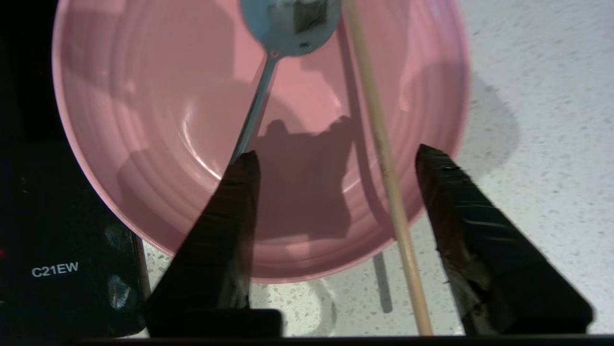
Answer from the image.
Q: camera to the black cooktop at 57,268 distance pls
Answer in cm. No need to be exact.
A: 17 cm.
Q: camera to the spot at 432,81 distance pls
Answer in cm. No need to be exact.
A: 19 cm.
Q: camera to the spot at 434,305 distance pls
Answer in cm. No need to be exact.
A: 22 cm.
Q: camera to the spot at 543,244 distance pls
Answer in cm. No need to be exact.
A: 24 cm.
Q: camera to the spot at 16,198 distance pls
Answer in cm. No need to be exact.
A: 17 cm.
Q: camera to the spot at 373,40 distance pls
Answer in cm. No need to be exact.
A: 19 cm.
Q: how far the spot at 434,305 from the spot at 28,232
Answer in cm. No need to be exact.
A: 26 cm.
